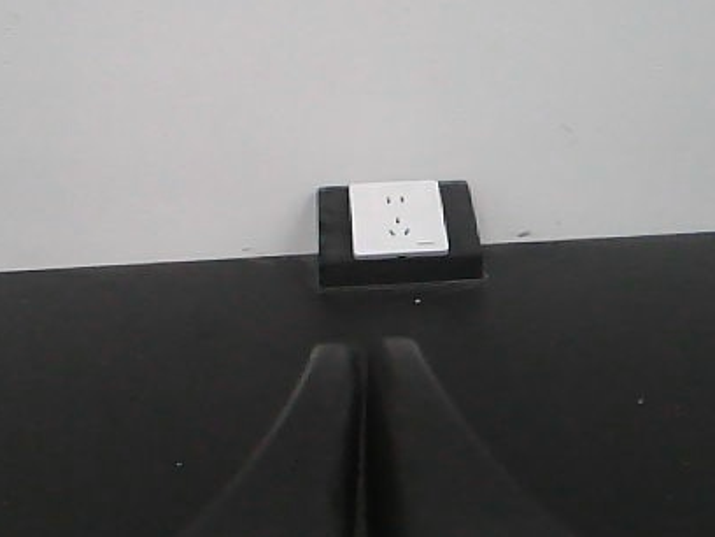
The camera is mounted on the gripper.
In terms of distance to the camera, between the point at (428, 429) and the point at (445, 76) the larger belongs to the point at (445, 76).
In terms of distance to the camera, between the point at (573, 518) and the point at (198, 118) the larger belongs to the point at (198, 118).
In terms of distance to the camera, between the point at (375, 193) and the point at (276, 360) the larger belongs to the point at (375, 193).
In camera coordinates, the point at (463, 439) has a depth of 4 inches.
